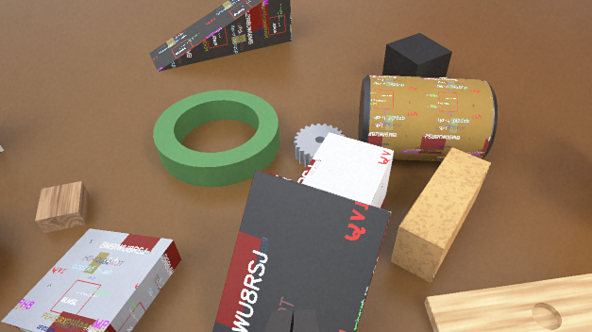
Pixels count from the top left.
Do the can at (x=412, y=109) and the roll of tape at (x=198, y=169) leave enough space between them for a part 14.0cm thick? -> no
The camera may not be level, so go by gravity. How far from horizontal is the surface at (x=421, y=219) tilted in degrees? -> 0
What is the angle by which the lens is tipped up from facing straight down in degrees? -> 46
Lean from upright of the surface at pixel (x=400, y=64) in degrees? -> 0
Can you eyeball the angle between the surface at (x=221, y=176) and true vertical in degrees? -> 0
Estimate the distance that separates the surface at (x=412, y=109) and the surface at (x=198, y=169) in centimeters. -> 18.2
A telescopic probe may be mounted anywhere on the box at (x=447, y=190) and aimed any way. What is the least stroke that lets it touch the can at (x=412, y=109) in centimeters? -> 0.7
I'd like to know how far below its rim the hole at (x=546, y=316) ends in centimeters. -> 0.6
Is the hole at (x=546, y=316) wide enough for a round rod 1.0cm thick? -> yes
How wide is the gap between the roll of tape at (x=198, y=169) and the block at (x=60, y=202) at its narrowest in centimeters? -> 6.3
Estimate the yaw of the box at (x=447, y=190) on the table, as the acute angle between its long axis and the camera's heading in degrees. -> 38
